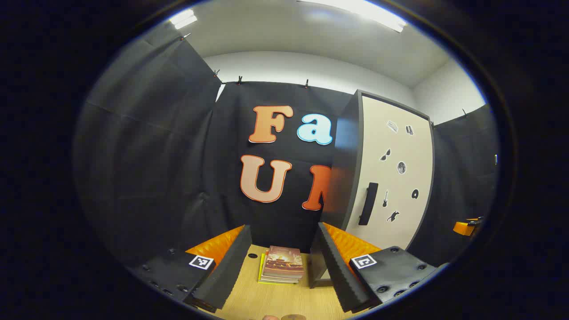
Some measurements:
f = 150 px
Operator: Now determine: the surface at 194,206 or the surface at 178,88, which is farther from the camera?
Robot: the surface at 194,206
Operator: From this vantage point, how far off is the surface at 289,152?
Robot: 89.3 cm
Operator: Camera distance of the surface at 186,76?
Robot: 51.5 cm
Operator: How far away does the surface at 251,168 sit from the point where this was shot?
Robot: 89.7 cm
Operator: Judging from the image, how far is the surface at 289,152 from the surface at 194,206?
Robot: 75.9 cm
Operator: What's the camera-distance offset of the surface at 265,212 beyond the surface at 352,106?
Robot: 39.1 cm
